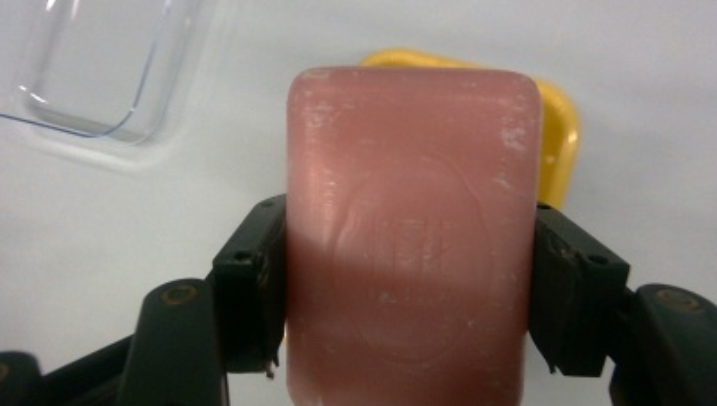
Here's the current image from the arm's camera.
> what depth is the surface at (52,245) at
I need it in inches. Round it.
8 in.
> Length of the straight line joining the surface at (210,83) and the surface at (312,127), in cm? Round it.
16 cm or so.
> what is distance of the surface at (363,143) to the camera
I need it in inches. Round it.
The surface at (363,143) sits about 3 in away.
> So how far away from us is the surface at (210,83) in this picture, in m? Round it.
It's roughly 0.21 m from the lens.
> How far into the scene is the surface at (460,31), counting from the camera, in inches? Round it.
Approximately 8 in.
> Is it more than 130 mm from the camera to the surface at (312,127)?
Nope
